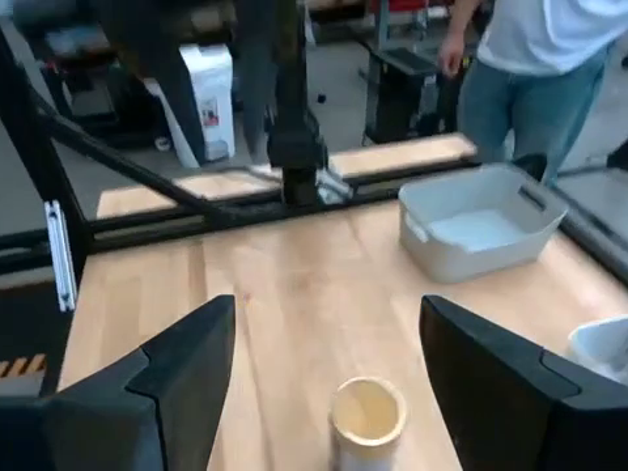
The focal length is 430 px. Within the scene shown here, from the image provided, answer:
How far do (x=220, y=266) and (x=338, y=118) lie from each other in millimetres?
2568

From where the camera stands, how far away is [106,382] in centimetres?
5.9

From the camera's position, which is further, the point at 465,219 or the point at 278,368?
the point at 465,219

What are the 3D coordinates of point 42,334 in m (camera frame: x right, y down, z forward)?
(-1.031, 0.375, 1.532)

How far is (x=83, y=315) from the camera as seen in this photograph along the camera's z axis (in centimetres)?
55.2

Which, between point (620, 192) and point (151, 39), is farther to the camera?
point (620, 192)

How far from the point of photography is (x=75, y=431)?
3.8cm

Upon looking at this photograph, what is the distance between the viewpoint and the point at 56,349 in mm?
512

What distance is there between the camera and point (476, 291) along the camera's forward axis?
579mm

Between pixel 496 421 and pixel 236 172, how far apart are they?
78.1 centimetres

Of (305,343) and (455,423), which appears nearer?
(455,423)

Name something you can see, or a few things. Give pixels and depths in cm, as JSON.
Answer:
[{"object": "tub", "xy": [368, 419], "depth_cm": 33.3}]

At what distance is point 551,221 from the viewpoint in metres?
0.59

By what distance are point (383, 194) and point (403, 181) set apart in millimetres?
59

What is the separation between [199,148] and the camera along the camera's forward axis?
21.1 cm

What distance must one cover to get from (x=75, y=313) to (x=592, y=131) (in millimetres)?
3124

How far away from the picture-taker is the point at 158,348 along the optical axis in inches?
2.81

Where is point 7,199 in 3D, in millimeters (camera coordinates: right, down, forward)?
(-1754, -206, 2296)
